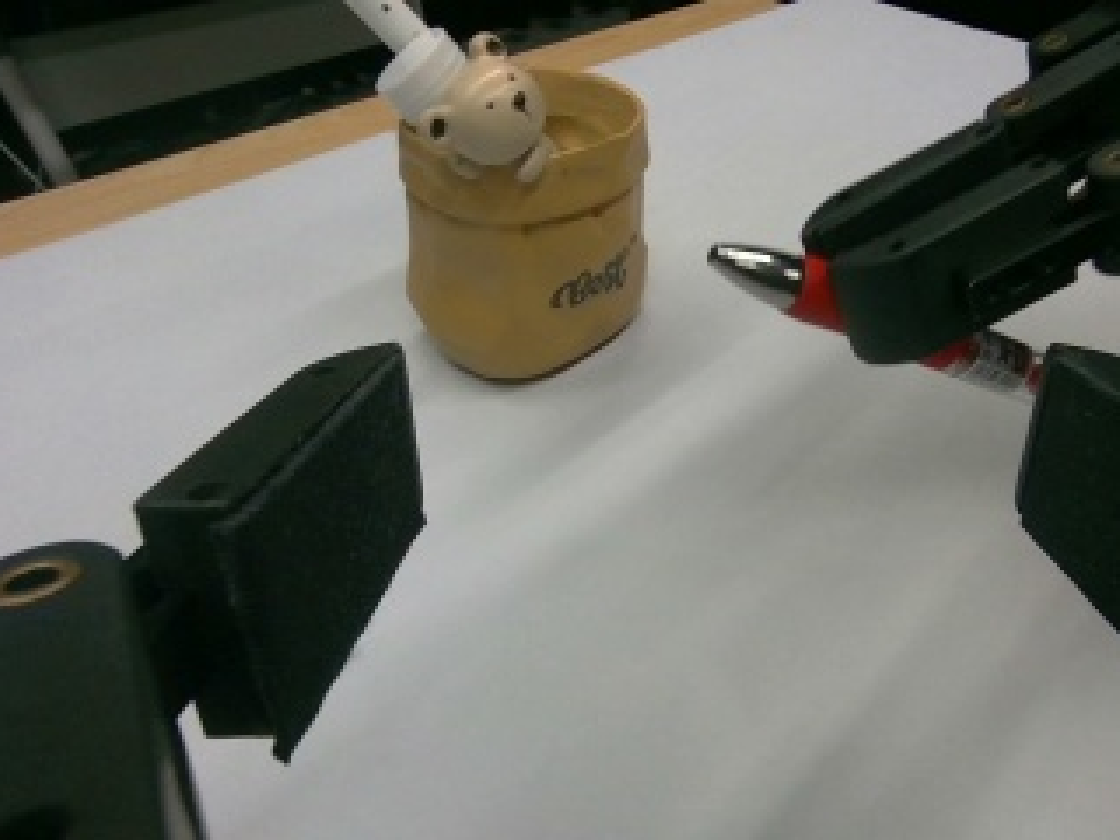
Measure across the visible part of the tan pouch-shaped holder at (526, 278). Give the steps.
Physical span ≈ 7.2 cm
Edges: (411, 225), (638, 225)
Span in the image = 638 - 411 = 227 px
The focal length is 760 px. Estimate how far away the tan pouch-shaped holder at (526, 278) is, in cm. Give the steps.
Distance = focal length · physical span / span in the image = 760 · 7.2 / 227 = 24.1 cm
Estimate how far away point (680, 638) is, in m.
0.194
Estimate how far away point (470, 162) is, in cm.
20.6
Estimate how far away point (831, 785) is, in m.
0.168
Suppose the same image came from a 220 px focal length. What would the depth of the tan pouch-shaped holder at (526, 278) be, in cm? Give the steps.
Distance = focal length · physical span / span in the image = 220 · 7.2 / 227 = 7.0 cm
